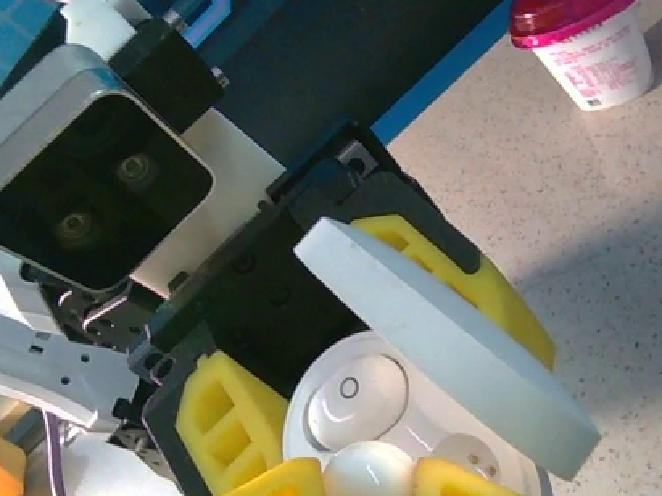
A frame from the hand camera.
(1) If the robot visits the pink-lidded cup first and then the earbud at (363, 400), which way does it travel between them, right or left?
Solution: left
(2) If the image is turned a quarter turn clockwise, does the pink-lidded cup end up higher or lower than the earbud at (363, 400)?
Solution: lower
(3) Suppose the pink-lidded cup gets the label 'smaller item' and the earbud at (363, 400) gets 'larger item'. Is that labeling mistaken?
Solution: yes
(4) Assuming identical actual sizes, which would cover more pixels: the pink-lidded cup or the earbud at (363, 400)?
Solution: the earbud
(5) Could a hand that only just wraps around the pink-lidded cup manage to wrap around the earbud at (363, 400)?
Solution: yes
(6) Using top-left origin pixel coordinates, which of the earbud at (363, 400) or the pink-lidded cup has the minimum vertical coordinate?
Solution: the pink-lidded cup
